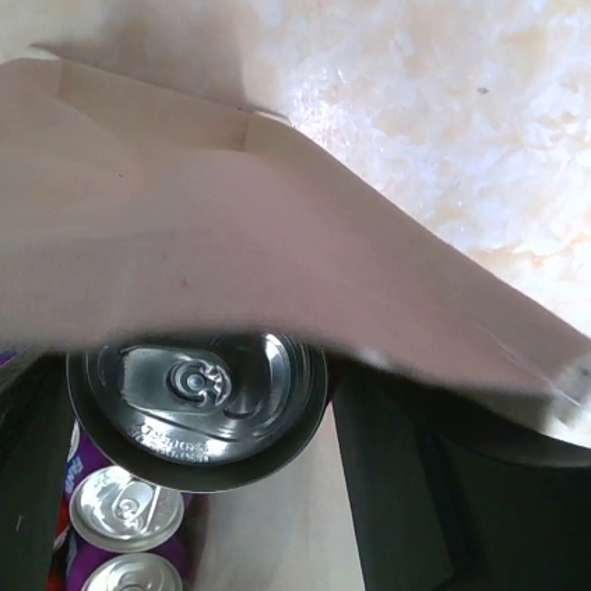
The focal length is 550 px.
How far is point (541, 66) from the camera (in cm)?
31.0
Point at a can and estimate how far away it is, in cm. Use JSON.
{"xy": [120, 513], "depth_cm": 26.1}
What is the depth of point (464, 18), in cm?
29.8
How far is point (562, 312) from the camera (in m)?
0.369
